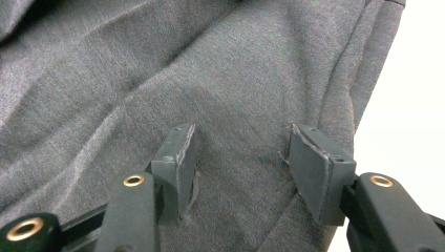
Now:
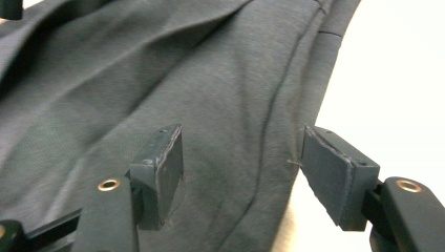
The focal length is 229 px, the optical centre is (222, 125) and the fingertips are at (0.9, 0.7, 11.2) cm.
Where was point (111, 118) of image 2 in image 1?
[149, 65]
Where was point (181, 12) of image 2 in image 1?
out of view
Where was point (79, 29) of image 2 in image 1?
out of view
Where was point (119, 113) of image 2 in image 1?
[157, 62]
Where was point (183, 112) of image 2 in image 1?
[228, 72]
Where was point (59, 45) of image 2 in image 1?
out of view
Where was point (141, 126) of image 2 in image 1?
[181, 79]
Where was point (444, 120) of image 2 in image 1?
out of view
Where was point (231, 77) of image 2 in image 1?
[282, 40]
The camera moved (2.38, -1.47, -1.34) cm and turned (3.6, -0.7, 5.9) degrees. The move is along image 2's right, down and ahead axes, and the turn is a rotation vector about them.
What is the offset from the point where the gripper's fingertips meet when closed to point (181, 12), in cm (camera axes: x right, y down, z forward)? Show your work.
In image 1: out of view, so can't triangulate
Estimated depth ≈ 17.5 cm
Right of the camera ≈ -3.2 cm
Down from the camera ≈ -8.8 cm
From the fingertips = (right, down, depth) - fingertips = (-3.2, -8.8, 17.5) - (0.9, 0.7, 11.2) = (-4.1, -9.5, 6.3) cm
If I closed now, would that point be between the fingertips? no
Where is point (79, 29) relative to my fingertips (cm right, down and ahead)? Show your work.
In image 1: out of view, so can't triangulate
Estimated depth ≈ 16.8 cm
Right of the camera = (x - centre x) × depth / focal length = (79 - 222) × 16.8 / 229 = -10.5 cm
Down from the camera = (y - centre y) × depth / focal length = (29 - 125) × 16.8 / 229 = -7.0 cm
From the fingertips = (right, down, depth) - fingertips = (-10.5, -7.0, 16.8) - (0.9, 0.7, 11.2) = (-11.4, -7.7, 5.6) cm
If I closed now, would that point be between the fingertips? no
